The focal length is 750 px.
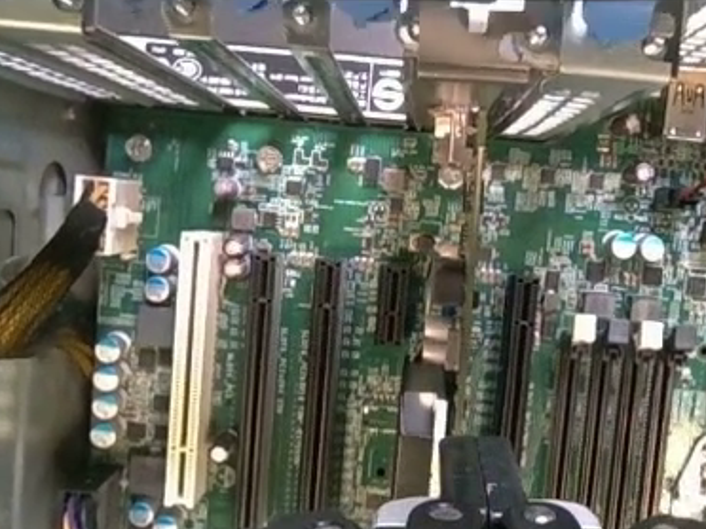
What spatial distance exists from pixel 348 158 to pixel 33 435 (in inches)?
5.00

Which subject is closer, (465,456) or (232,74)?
(465,456)

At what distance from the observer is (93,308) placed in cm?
24.8

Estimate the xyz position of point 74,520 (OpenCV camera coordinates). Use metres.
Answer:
(-0.080, 0.074, 0.223)

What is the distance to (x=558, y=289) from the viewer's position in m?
0.237

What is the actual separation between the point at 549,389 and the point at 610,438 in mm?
25

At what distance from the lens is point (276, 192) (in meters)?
0.244

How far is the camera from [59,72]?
7.26 inches

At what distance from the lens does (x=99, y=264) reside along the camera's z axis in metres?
0.248

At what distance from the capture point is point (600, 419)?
23.6 centimetres

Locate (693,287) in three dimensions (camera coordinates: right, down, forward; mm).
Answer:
(110, 7, 233)

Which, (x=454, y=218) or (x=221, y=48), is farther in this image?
(x=454, y=218)

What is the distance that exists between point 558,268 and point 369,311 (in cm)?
6.3

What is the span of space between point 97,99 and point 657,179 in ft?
0.581

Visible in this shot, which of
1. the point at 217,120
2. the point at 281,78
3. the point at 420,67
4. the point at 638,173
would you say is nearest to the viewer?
the point at 420,67

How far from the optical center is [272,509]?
0.807 ft

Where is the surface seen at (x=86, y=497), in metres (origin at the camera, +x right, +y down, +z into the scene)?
(-0.079, 0.069, 0.228)

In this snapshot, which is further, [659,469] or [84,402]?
[84,402]

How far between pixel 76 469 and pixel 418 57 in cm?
19.4

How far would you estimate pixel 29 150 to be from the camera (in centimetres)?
21.5

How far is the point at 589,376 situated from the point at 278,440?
4.05 inches

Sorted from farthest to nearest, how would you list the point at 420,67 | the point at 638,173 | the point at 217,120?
the point at 217,120 > the point at 638,173 > the point at 420,67

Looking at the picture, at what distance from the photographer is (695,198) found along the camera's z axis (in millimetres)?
210
